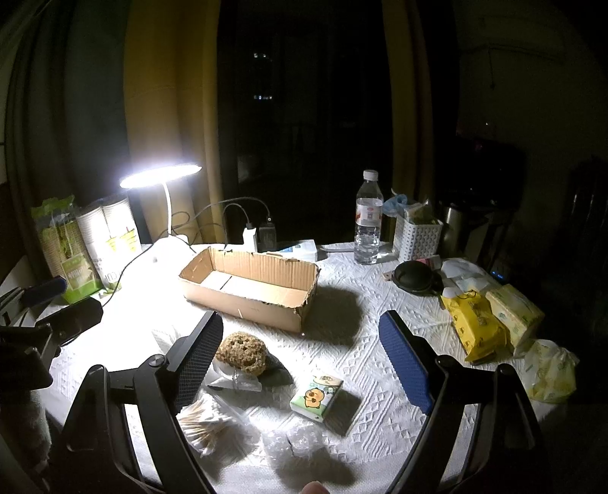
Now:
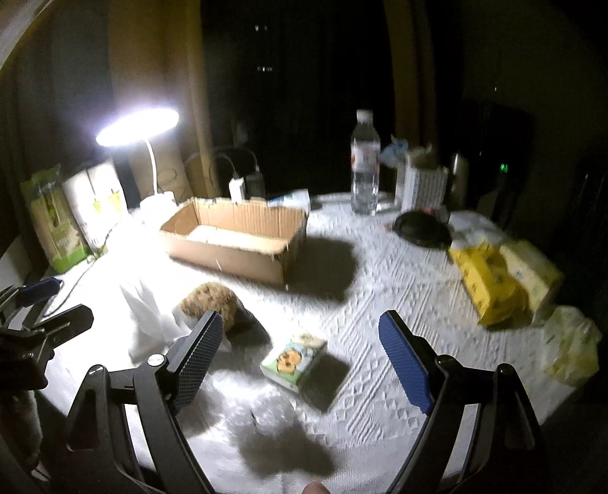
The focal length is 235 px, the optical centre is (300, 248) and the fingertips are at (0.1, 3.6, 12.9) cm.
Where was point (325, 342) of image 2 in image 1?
[341, 381]
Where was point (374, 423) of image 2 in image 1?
[383, 442]
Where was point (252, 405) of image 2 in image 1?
[289, 434]
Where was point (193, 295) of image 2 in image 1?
[227, 345]
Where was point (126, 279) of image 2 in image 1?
[148, 321]
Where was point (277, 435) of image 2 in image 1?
[311, 457]
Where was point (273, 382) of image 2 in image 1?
[300, 415]
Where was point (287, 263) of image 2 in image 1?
[305, 315]
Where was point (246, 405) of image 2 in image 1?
[283, 434]
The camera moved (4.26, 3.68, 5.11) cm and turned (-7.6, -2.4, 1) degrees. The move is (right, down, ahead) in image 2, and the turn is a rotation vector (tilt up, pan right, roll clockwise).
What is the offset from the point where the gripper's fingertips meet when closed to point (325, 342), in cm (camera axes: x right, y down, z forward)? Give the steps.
In image 1: (341, 381)
Lens distortion: too large to triangulate
Depth ≈ 23.9 cm
Right of the camera ≈ 2.6 cm
Down from the camera ≈ 10.2 cm
Offset = (right, down, depth) − fingertips = (2.6, 10.2, 23.9) − (0.1, 3.6, 12.9) = (2.5, 6.6, 11.0) cm
Between the fingers? no
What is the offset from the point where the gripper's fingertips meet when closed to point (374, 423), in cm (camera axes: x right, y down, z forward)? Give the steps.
In image 1: (383, 442)
Lens distortion: too large to triangulate
Depth ≈ 17.6 cm
Right of the camera ≈ 7.3 cm
Down from the camera ≈ 17.4 cm
Offset = (right, down, depth) − fingertips = (7.3, 17.4, 17.6) − (0.1, 3.6, 12.9) = (7.2, 13.8, 4.7) cm
Between the fingers? no
